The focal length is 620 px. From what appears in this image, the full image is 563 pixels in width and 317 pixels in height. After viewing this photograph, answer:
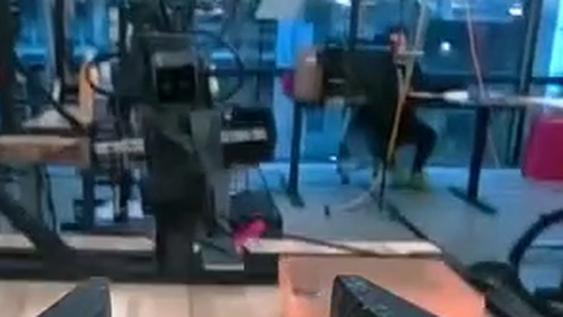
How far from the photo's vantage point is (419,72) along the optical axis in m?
4.719

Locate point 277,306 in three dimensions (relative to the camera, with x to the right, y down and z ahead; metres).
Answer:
(-0.006, 0.173, 0.731)

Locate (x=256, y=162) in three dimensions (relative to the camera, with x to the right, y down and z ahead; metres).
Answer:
(-0.028, 0.004, 0.640)

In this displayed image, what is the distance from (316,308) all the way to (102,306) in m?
0.514

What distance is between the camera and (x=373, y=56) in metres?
4.298

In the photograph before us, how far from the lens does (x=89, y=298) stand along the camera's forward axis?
91mm

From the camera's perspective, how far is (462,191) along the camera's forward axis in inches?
189.53

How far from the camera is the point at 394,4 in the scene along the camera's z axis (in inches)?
195.47

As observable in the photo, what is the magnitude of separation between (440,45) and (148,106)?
15.447ft

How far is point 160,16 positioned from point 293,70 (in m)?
3.699

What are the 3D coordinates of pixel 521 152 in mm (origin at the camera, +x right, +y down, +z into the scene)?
(1770, -32, 5056)

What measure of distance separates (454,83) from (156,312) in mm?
4578

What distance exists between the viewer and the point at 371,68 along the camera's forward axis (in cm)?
429.0

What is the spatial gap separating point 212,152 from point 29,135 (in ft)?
4.604

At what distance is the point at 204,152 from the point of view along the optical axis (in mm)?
598

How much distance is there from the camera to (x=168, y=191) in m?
0.704

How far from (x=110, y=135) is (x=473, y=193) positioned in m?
4.377

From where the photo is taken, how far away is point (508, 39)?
16.779 feet
